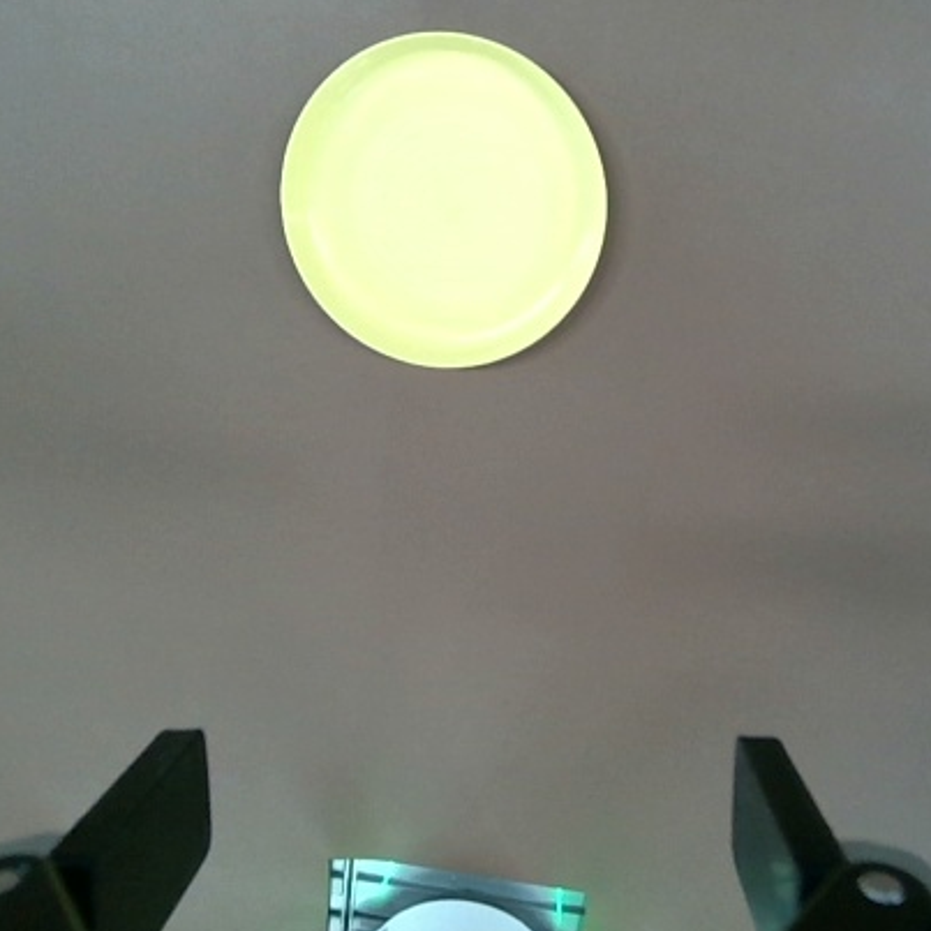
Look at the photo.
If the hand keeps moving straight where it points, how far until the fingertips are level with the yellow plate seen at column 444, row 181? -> 36.9cm more.
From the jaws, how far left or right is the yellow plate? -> Probably 4.0cm to the left.
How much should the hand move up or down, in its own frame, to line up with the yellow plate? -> 16.2cm up relative to the gripper axis.
